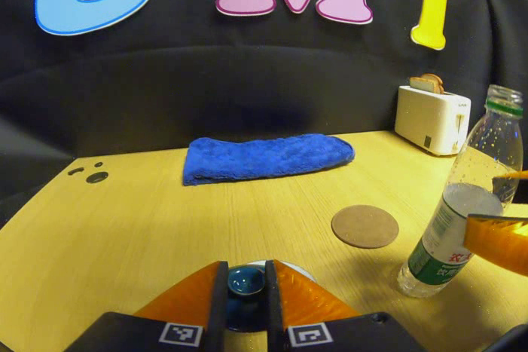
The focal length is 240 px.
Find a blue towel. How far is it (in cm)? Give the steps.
Position in the image: (265, 156)
Edge pixels: (184, 162), (352, 148)
Size in pixels = sqrt((352 - 184)^2 + (162 - 148)^2) = 169 px
Actual size: about 35.0 cm
Depth = focal length * actual size / size in pixels = 240 * 35.0 / 169 = 49.7 cm
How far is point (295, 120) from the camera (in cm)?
58.7
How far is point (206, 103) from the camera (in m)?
0.531
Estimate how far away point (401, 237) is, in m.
0.256
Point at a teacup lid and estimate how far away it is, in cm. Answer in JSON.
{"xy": [245, 279], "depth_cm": 12.4}
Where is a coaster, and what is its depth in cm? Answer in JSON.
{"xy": [364, 226], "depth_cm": 28.9}
